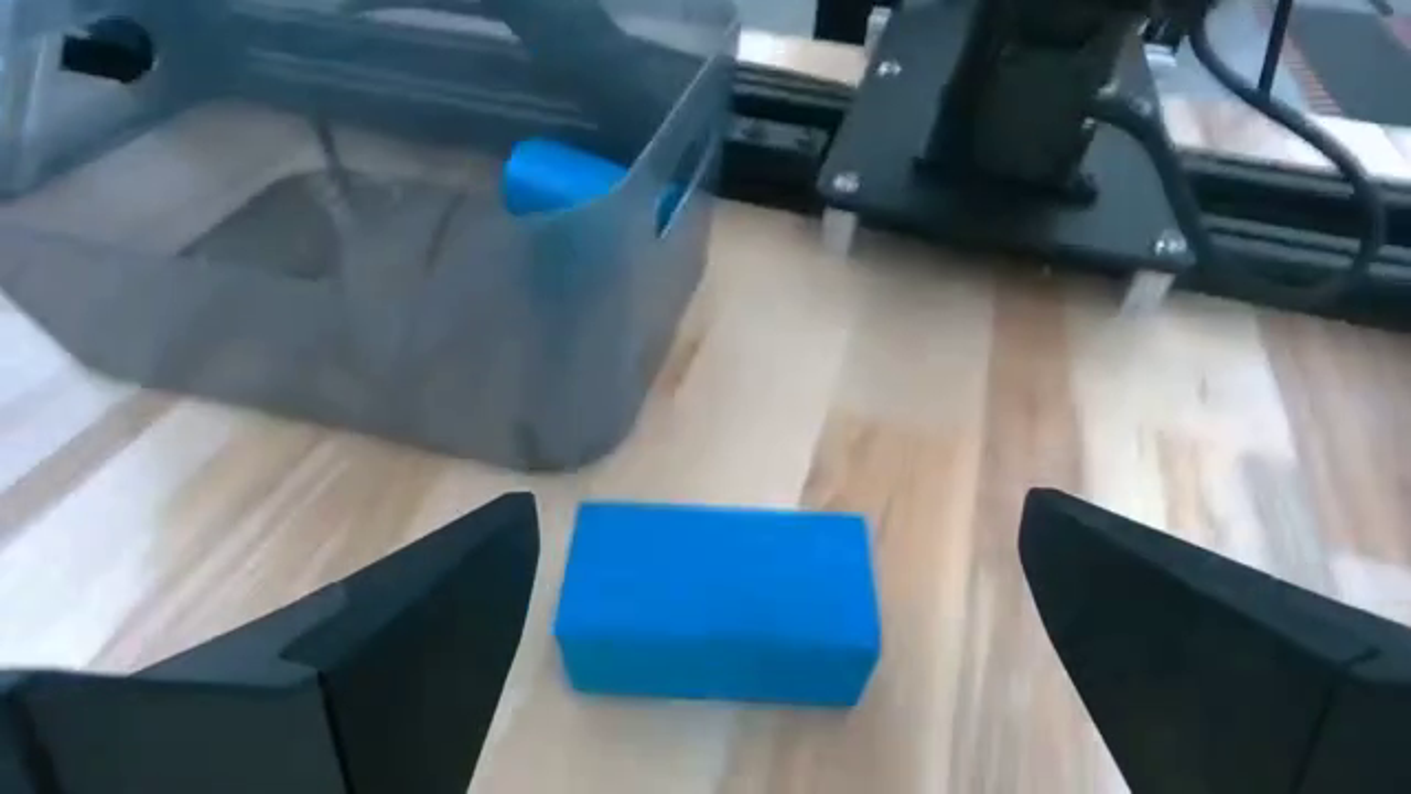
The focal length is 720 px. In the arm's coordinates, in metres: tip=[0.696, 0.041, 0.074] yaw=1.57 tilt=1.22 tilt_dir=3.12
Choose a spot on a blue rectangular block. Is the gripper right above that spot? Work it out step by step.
Blue rectangular block: at (717, 601)
Spot straight below the gripper: (764, 641)
Error right in the picture ≈ -0.009 m
Error up in the picture ≈ 0.006 m
Picture right, in the arm's axes = (cos(yaw), sin(yaw)) = (cos(1.57), sin(1.57)) = (0.001, 1.000)
Picture up, in the arm's axes = (-sin(yaw), cos(yaw)) = (-1.000, 0.001)
Move = error right · picture right + error up · picture up = -0.009 · (0.001, 1.000) + 0.006 · (-1.000, 0.001) = (-0.006, -0.009) m
New position = tip + move = (0.696, 0.041) + (-0.006, -0.009) = (0.690, 0.032) m
Length of the move = √((-0.006)² + (-0.009)²) = 0.011 m
Lined up (within 0.02 m)? 0.011 < 0.02, so yes
